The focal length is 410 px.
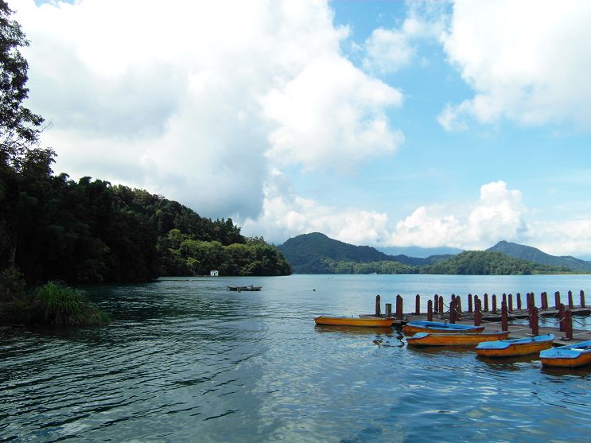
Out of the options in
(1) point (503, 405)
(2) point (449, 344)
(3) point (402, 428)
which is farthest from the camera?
(2) point (449, 344)

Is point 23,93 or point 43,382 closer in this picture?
point 43,382

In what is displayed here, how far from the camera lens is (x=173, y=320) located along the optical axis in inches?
1397

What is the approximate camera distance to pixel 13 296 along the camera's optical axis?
1149 inches

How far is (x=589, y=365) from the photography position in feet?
64.7

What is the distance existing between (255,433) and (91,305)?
2456 cm

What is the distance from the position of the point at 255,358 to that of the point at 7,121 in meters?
21.3

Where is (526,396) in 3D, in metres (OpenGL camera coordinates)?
(8.54, -6.47, -15.34)

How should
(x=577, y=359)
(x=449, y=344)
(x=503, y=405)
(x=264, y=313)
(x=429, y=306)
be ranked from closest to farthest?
1. (x=503, y=405)
2. (x=577, y=359)
3. (x=449, y=344)
4. (x=429, y=306)
5. (x=264, y=313)

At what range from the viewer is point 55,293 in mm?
28886

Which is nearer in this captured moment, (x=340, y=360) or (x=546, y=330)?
(x=340, y=360)

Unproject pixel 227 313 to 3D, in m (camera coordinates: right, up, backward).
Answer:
(-6.96, -9.49, -42.05)

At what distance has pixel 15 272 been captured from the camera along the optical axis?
3149 cm

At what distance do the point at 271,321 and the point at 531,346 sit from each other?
20.6 meters

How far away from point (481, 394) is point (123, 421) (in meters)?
12.5

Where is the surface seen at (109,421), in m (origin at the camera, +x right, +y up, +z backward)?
(-5.39, -5.80, -11.77)

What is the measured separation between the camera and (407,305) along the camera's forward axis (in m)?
58.2

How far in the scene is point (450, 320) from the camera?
3193 centimetres

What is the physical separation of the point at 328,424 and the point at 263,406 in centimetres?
247

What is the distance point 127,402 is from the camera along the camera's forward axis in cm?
1337

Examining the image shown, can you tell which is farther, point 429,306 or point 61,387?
point 429,306

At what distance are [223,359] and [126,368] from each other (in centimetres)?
460

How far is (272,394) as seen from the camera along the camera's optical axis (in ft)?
49.0
